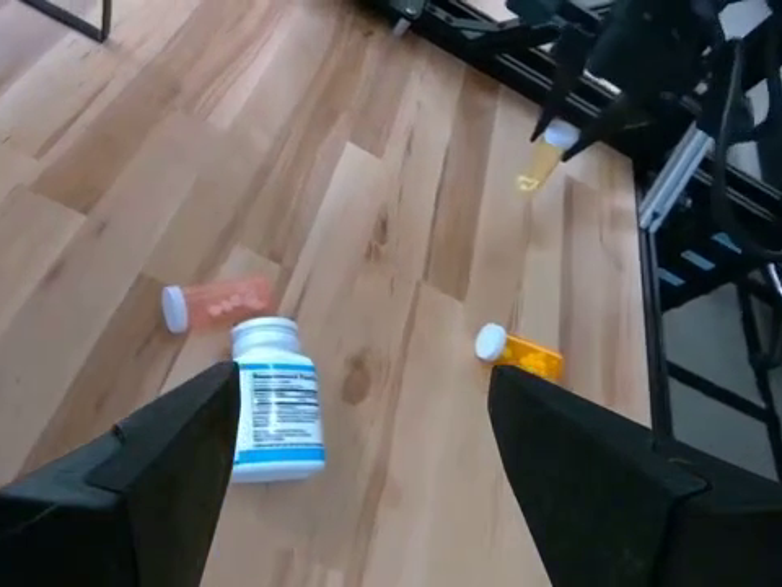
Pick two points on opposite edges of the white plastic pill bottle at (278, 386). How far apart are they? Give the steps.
Real size ≈ 8.6 cm
Opposite edges: (278, 318), (278, 480)
Size in pixels = 480 − 318 = 162 px
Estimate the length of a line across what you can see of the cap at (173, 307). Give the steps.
Real size ≈ 2.7 cm
Opposite edges: (171, 285), (177, 332)
Size in pixels = √((177 − 171)² + (332 − 285)²) = 47 px
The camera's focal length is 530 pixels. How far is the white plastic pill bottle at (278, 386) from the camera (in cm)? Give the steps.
Depth = focal length × real size / size in pixels = 530 × 8.6 / 162 = 28.1 cm
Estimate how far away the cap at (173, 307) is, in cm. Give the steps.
Depth = focal length × real size / size in pixels = 530 × 2.7 / 47 = 30.4 cm
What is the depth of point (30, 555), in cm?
4.1
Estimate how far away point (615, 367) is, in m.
0.435
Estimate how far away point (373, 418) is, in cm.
33.3
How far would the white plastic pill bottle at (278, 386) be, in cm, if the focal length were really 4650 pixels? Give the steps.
Depth = focal length × real size / size in pixels = 4650 × 8.6 / 162 = 246.9 cm
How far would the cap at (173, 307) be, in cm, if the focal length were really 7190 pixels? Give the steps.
Depth = focal length × real size / size in pixels = 7190 × 2.7 / 47 = 413.0 cm
